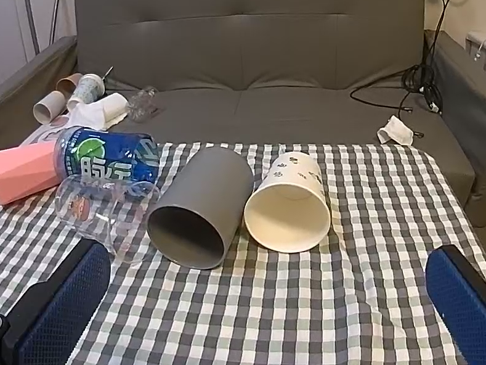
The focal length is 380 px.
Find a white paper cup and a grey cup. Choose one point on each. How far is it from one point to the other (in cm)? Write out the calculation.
White paper cup: at (288, 216), depth: about 31.5 cm
Grey cup: at (220, 177), depth: about 31.5 cm
Difference across the image: about 6.6 cm
Depth difference = 31.5 - 31.5 = 0.0 cm
Distance = sqrt(difference across the image^2 + depth difference^2) = sqrt(6.6^2 + 0.0^2) = 6.6 cm
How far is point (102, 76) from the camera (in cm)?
115.6
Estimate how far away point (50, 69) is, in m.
1.05
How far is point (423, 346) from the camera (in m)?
0.23
